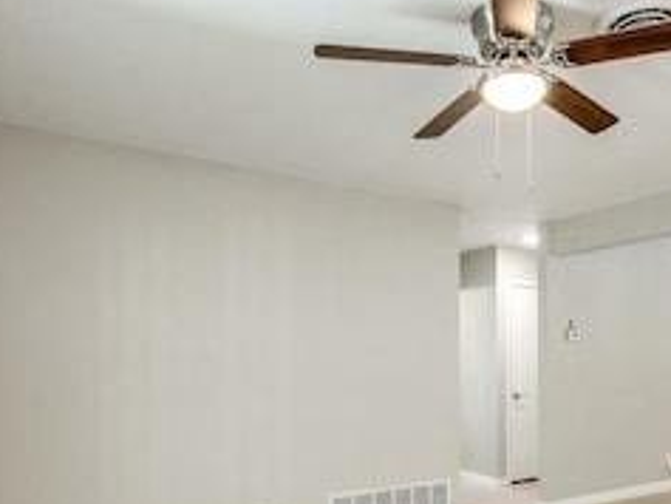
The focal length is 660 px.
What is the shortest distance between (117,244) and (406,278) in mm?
1902

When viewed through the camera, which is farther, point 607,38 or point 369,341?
point 369,341

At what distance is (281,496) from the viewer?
14.1 ft

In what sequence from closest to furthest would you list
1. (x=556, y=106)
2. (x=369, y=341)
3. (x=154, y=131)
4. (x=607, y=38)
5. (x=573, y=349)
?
(x=607, y=38), (x=556, y=106), (x=154, y=131), (x=369, y=341), (x=573, y=349)

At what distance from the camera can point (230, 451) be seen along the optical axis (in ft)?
13.8

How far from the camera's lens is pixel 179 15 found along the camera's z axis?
275 centimetres

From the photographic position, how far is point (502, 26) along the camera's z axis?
2.01 meters

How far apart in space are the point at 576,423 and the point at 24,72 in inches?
185

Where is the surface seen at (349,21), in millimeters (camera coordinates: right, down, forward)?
(106, -796, 2635)

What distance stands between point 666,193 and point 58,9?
3.74 m

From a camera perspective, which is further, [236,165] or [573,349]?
[573,349]

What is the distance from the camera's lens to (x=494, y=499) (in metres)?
5.88

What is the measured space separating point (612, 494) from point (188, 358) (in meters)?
4.09

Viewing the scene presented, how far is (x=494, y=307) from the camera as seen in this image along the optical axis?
271 inches

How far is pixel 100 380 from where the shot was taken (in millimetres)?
4009

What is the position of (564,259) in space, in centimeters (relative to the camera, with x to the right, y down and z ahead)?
(212, 7, 577)

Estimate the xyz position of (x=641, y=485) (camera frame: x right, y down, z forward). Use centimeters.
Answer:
(305, 230, 580)

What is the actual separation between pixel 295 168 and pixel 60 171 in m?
1.27

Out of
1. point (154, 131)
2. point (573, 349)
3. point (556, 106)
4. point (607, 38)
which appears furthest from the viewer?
point (573, 349)

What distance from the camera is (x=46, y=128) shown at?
4096mm

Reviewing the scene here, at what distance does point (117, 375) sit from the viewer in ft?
13.3

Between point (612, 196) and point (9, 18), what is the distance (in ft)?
12.1

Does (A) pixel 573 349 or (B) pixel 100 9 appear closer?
(B) pixel 100 9
